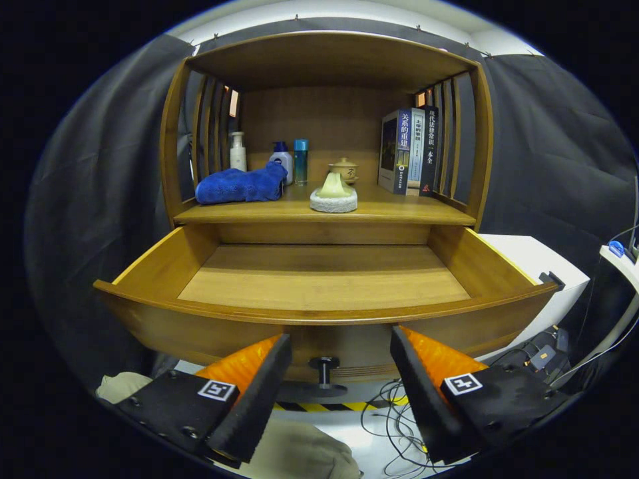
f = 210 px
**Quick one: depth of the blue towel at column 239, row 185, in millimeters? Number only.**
387

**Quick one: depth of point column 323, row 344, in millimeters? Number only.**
141

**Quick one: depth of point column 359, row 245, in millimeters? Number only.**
473

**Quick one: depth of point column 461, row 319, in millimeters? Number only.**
130

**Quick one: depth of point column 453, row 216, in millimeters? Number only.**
330

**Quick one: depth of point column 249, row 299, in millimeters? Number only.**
312

